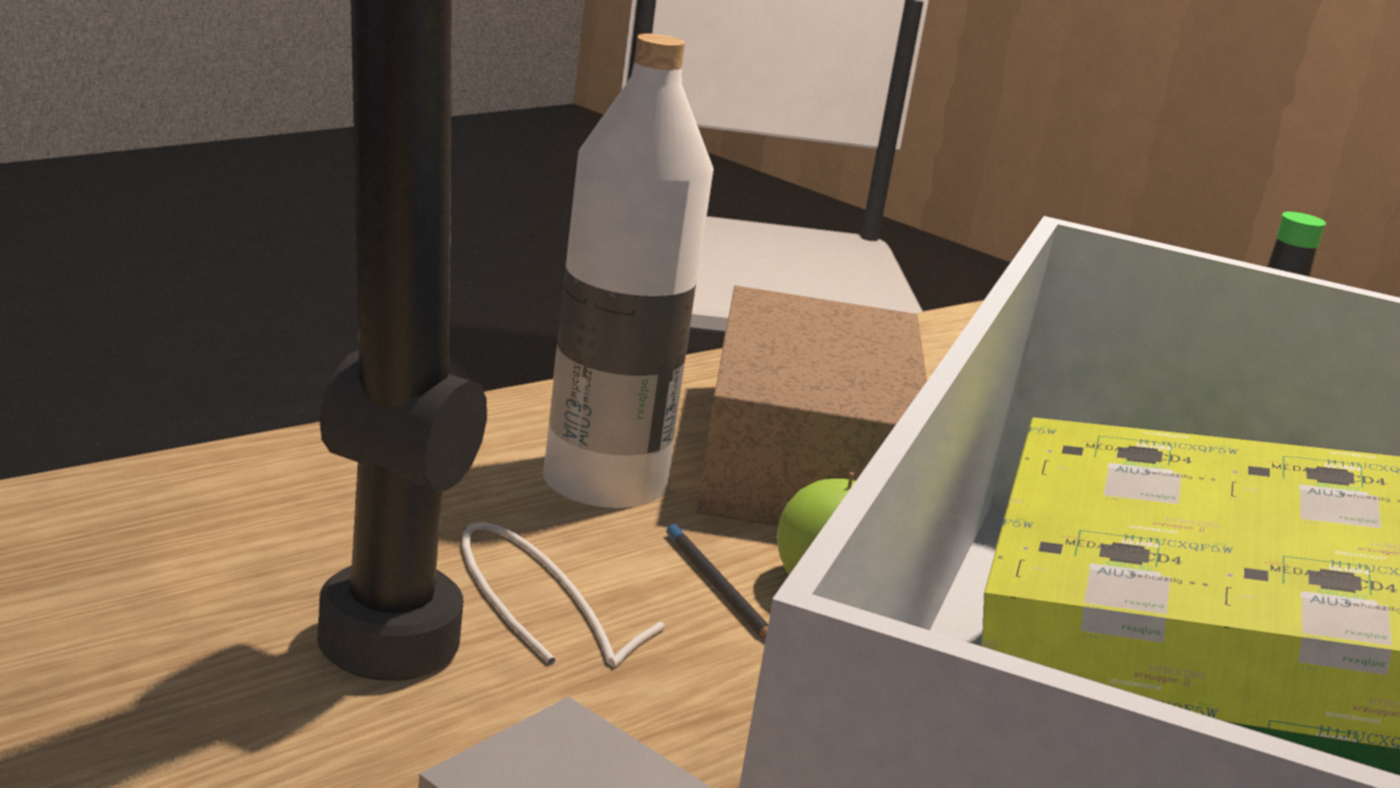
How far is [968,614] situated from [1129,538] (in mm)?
184

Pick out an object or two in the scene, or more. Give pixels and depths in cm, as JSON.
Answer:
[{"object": "bottle", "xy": [629, 289], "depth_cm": 101.2}]

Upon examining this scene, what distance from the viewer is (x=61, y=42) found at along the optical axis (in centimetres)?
361.0

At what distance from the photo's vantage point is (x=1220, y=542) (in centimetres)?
83.1

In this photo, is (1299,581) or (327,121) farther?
(327,121)

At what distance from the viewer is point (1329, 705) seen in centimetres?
77.2

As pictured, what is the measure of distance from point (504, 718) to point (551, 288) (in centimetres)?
254.9

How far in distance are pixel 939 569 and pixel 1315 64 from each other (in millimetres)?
2841

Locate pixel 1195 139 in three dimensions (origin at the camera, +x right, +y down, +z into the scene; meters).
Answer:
(1.133, -0.582, 3.602)

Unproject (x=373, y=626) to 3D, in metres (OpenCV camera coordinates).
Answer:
(-0.174, 0.124, 0.839)

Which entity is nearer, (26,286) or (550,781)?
(550,781)

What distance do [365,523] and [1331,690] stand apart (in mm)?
496

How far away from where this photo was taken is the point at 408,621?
847 millimetres

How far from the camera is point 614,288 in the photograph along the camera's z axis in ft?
3.324

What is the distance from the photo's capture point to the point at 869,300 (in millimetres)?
2129

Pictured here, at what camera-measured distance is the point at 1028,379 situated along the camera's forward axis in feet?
3.645

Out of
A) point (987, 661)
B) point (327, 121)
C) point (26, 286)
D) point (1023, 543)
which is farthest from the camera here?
point (327, 121)

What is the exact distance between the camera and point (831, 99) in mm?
2307
